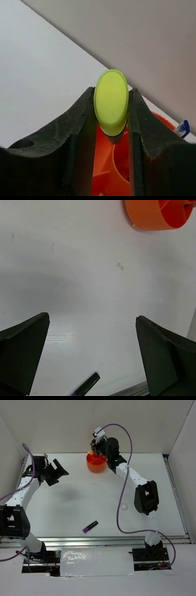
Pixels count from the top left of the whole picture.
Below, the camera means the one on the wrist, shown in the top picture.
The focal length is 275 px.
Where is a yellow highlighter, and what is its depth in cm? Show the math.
Location: (112, 99)
Endpoints: (93, 103), (128, 103)
Size in the image = 128 - 93 = 35 px
Physical size ~ 1.5 cm
Depth = focal length * physical size / size in the image = 275 * 1.5 / 35 = 11.8 cm
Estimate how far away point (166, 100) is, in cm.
45.5
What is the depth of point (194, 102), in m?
0.416
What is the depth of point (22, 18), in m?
0.541
